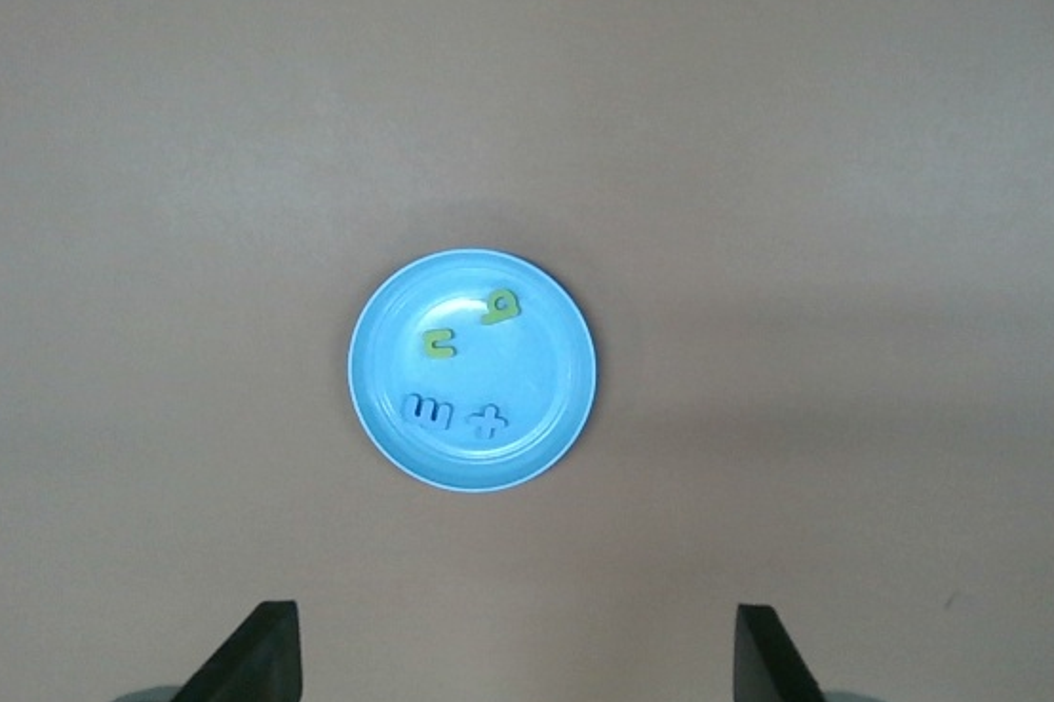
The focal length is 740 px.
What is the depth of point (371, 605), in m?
0.652
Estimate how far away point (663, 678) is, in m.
0.667
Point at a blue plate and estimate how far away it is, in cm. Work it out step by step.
Location: (470, 345)
Edges: (349, 370), (594, 370)
Size in pixels = 594 − 349 = 245 px
Real size ≈ 19.8 cm
Depth = focal length × real size ÷ size in pixels = 740 × 19.8 ÷ 245 = 59.8 cm
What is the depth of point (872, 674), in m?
0.669
